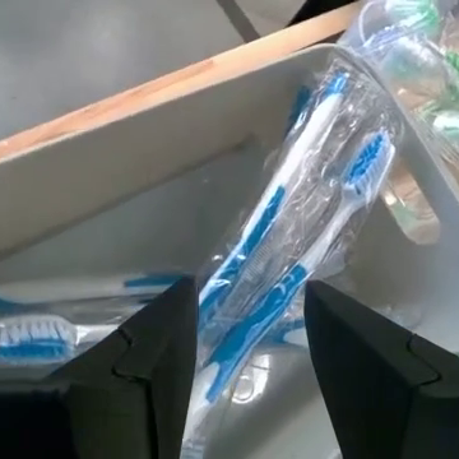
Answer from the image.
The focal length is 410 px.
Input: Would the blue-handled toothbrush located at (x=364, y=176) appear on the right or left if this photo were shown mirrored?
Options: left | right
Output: left
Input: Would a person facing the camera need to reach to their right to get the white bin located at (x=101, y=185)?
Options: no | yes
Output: yes
